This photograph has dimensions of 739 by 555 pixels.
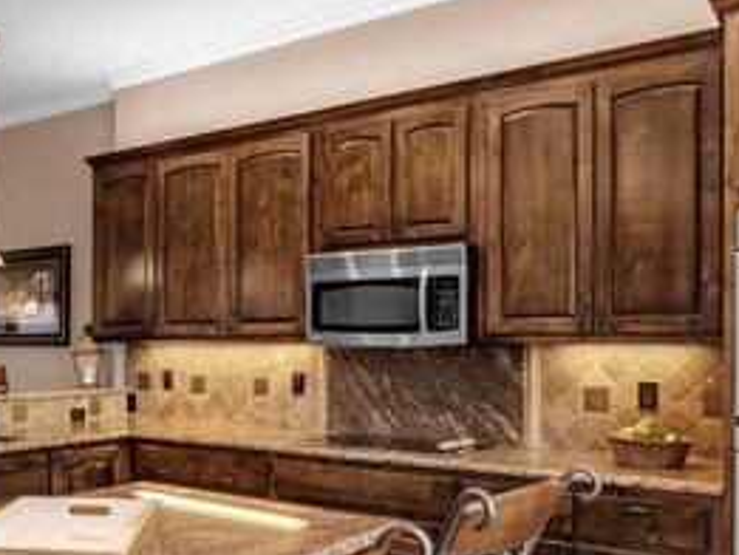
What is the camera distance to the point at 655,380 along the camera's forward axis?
3751mm

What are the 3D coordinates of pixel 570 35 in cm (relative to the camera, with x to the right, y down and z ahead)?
(80, -101, 405)

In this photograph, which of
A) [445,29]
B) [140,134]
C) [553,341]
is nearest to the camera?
[553,341]

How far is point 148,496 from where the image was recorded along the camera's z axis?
221 centimetres

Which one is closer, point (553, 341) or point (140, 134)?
point (553, 341)

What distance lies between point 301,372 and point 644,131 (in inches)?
76.9

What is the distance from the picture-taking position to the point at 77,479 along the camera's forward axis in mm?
3952

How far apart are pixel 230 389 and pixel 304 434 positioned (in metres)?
0.65

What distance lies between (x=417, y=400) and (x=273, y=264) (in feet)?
3.12

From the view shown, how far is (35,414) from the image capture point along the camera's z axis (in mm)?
4157

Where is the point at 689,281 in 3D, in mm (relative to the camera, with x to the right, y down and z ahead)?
(1084, 31, 3376)

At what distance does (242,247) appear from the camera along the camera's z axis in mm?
4376

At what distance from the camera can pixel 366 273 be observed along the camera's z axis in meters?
3.95

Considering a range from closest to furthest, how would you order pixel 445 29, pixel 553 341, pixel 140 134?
pixel 553 341 → pixel 445 29 → pixel 140 134

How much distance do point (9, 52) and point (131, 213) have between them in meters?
1.15

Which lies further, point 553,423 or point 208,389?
point 208,389

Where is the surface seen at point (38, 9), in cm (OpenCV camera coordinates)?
(-164, -133, 419)

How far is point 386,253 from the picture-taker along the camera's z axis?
390cm

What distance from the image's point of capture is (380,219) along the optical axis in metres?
4.01

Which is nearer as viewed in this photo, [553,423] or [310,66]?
[553,423]

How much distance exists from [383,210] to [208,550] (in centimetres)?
251

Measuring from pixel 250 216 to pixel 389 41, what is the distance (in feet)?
3.54

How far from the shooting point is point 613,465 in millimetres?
3430
